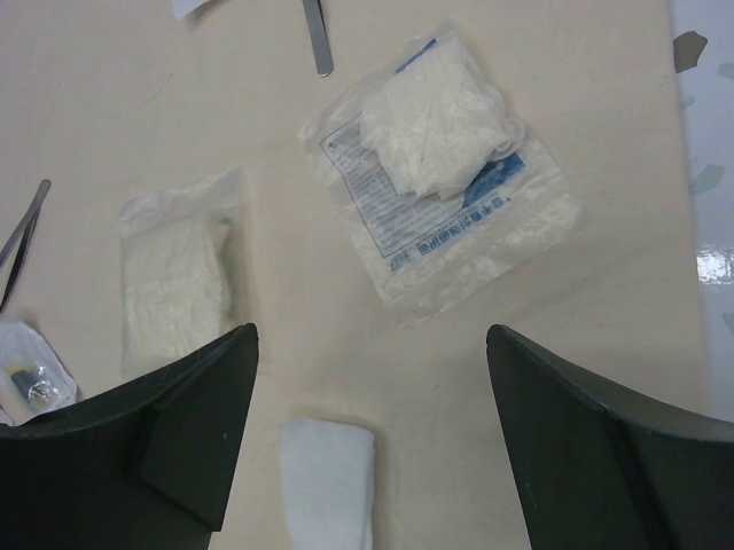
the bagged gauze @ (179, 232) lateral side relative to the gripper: left
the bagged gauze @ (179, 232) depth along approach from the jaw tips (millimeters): 113
